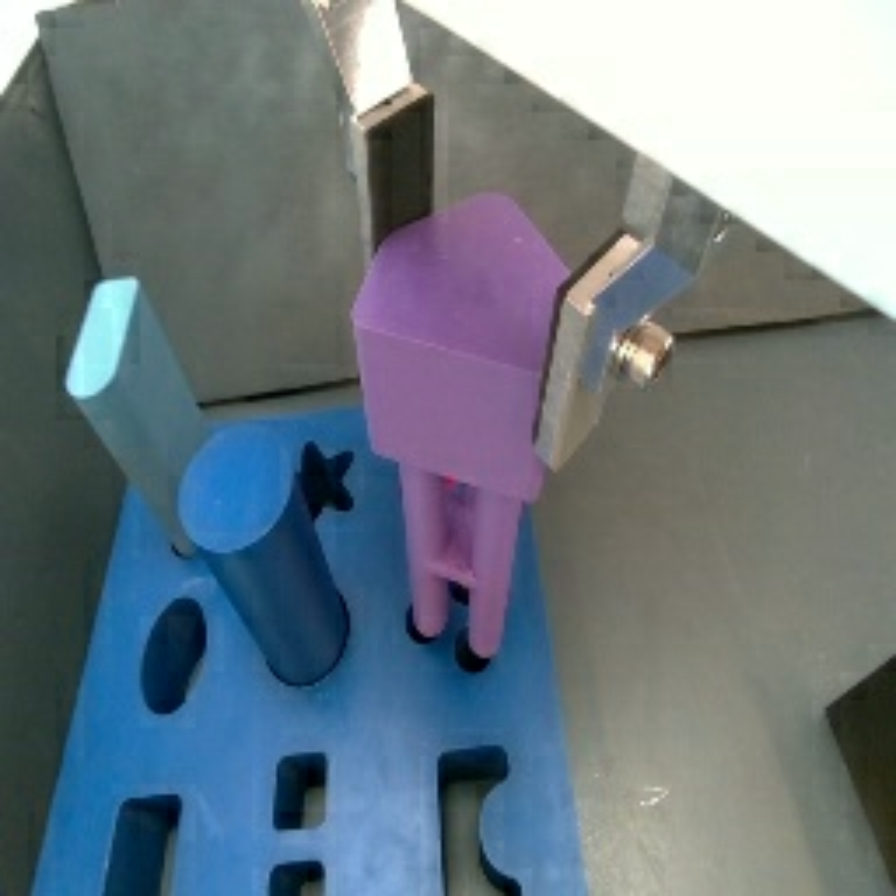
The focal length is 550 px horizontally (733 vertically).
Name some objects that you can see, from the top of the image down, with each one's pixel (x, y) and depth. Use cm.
- light blue block: [124, 376]; 22.6 cm
- blue cylinder: [243, 505]; 18.8 cm
- blue board with holes: [190, 768]; 24.7 cm

